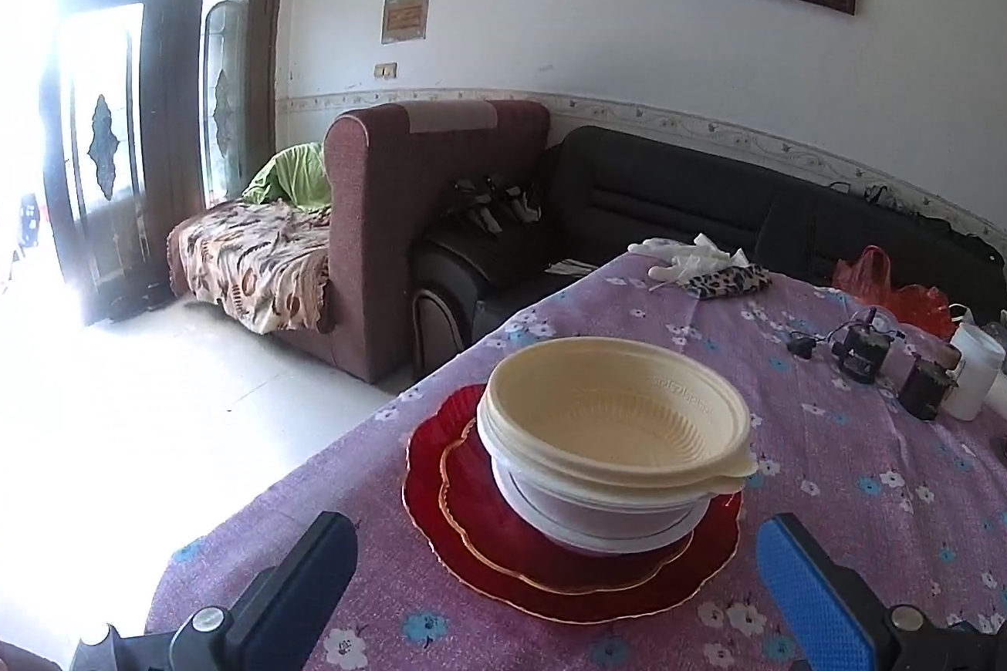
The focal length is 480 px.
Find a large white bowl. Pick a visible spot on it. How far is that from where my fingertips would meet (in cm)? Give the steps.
Where the fingertips would meet: pixel (557, 499), depth ≈ 13.1 cm
Large white bowl: pixel (612, 411), depth ≈ 30.9 cm
Ahead = object depth − fingertip depth = 30.9 − 13.1 = 17.8 cm
Right of the fingertips ≈ 3.6 cm
Down from the fingertips ≈ -1.2 cm
Total distance = √(ahead² + right² + down²) = √(17.8² + 3.6² + (-1.2)²) = 18.2 cm
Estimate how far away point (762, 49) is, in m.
1.349
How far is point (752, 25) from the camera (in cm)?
131.1
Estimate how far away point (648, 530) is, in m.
0.230
